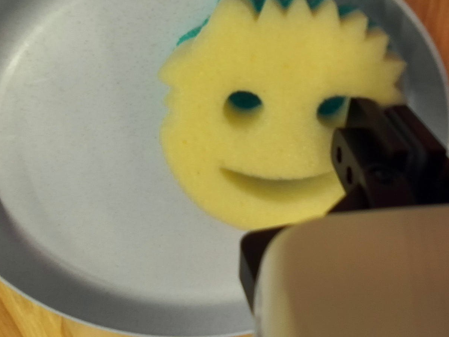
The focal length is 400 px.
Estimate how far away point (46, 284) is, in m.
0.238
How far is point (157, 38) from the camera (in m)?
0.175
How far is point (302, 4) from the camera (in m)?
0.134
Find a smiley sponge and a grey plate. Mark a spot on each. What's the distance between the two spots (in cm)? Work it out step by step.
Smiley sponge: pixel (263, 72), depth ~ 14.3 cm
Grey plate: pixel (71, 213), depth ~ 22.7 cm
Gap in the image plane ~ 12.0 cm
Depth gap = 22.7 - 14.3 = 8.4 cm
Distance = sqrt(gap in the image plane**2 + depth gap**2) = sqrt(12.0**2 + 8.4**2) = 14.6 cm
